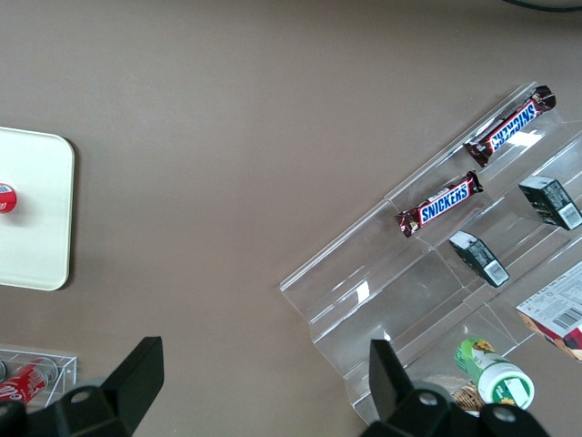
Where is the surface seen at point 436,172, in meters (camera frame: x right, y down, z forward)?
(0.225, -0.070, 0.583)

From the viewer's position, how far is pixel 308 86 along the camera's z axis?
0.57 m

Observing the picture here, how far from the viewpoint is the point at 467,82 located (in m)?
0.57

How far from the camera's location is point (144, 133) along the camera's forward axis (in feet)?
1.91

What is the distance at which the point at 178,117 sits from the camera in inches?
22.76

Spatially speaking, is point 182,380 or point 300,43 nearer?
point 300,43

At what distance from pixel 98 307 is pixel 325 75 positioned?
1.776ft

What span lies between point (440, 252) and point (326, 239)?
0.595 feet

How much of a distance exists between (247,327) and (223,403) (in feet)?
0.49

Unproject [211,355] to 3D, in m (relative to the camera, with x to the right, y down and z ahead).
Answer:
(-0.149, 0.244, 0.632)

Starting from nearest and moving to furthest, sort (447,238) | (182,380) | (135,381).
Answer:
(135,381) → (447,238) → (182,380)

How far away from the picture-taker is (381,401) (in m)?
0.12

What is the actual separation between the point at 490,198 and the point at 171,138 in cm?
51.6

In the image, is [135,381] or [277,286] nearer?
[135,381]

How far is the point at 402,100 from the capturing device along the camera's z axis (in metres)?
0.57

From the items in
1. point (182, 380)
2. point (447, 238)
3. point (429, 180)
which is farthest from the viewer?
point (182, 380)

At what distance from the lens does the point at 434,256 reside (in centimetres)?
59.1

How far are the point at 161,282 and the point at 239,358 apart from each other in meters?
0.19

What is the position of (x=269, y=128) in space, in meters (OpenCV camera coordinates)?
(-0.043, -0.140, 0.578)

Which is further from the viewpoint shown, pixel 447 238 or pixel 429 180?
pixel 429 180

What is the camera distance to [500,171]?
0.57 m

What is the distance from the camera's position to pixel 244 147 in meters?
0.58

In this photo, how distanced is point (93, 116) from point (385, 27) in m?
0.48
